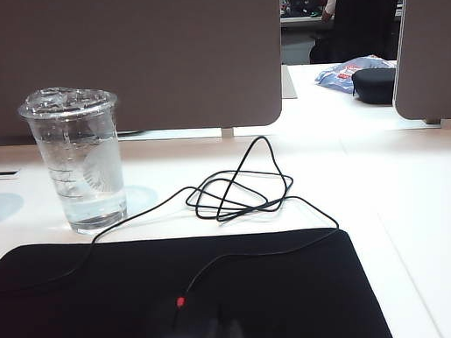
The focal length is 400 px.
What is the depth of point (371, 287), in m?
0.356
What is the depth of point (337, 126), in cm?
78.4
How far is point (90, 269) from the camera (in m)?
0.389
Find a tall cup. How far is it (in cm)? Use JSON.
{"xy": [76, 158], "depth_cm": 41.4}
